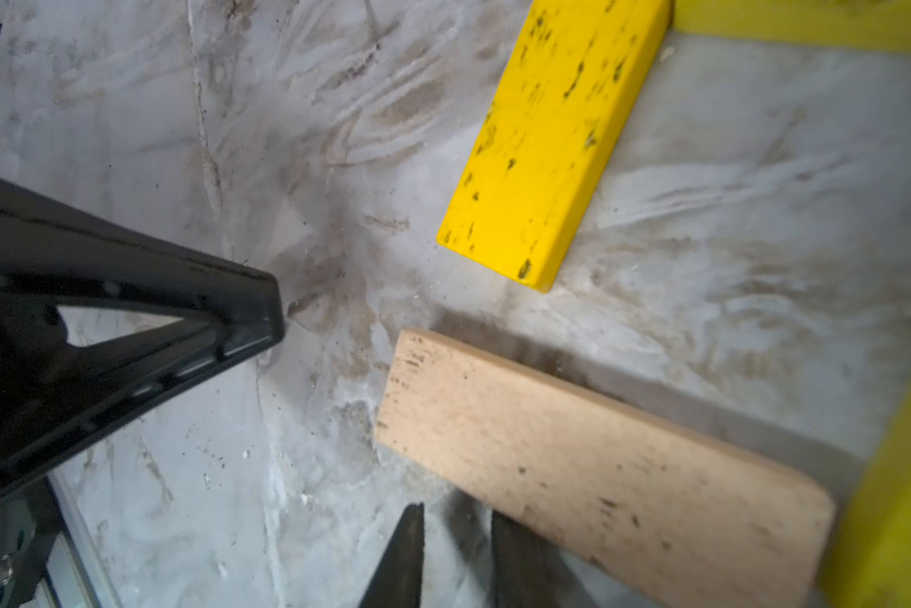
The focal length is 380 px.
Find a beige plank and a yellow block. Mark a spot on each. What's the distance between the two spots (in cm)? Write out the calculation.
Beige plank: at (703, 524), depth ≈ 6.6 cm
Yellow block: at (595, 26), depth ≈ 8.3 cm
Gap in the image plane ≈ 9.4 cm
Depth gap = 8.3 - 6.6 = 1.7 cm
Total distance = sqrt(gap in the image plane^2 + depth gap^2) = sqrt(9.4^2 + 1.7^2) = 9.6 cm
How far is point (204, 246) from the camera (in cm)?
16.5
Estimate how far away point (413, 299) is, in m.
0.115
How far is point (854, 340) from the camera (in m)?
0.071
